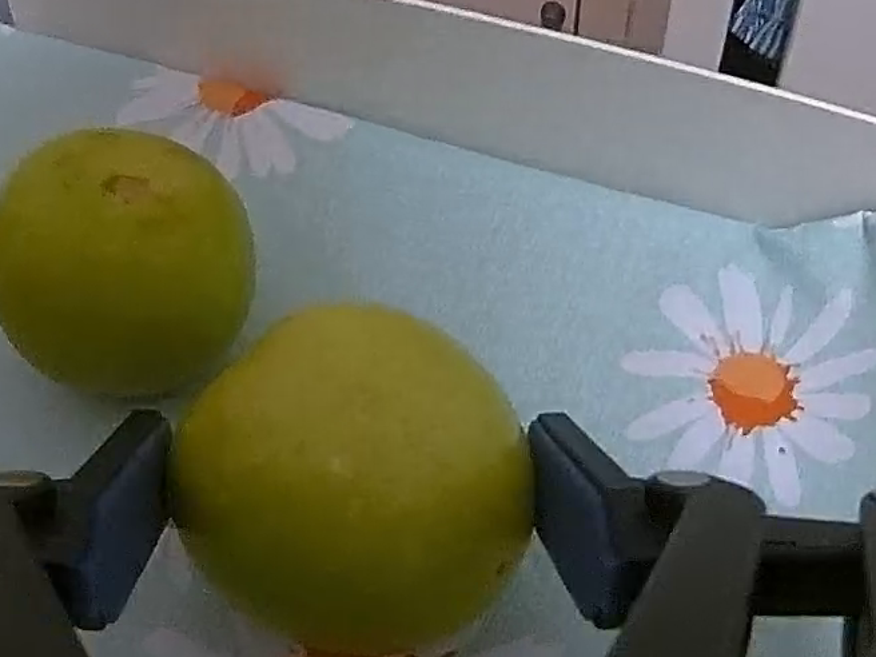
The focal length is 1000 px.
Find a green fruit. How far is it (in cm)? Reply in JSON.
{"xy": [346, 481], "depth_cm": 11.6}
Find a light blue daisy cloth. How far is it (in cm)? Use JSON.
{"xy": [813, 366], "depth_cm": 18.3}
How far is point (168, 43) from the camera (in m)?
0.260
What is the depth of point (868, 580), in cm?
7.2
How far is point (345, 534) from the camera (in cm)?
11.5
